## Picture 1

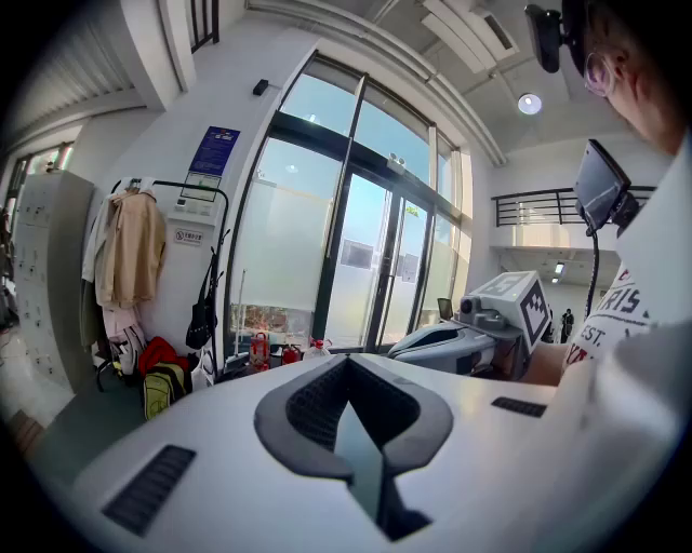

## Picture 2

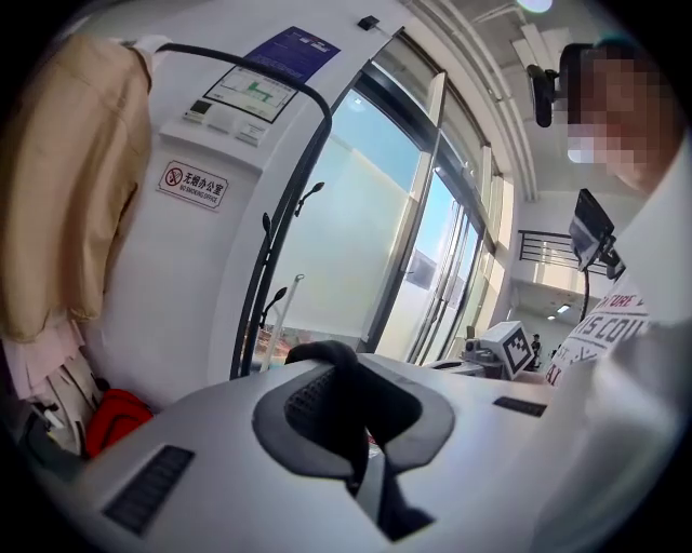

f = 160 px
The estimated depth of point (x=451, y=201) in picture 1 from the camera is 2.74 m.
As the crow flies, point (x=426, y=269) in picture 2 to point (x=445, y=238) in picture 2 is 0.49 m.
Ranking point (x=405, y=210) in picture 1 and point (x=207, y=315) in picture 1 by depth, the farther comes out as point (x=405, y=210) in picture 1.
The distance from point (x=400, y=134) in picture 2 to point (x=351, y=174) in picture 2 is 0.74 m.
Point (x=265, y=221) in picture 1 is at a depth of 1.51 m.
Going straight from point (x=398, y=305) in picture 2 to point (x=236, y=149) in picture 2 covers 1.48 m.
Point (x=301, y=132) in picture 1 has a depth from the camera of 1.42 m.
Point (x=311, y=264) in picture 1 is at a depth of 1.79 m.
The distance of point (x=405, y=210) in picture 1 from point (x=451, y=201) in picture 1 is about 1.43 m.
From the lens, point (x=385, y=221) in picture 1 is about 2.10 m away.
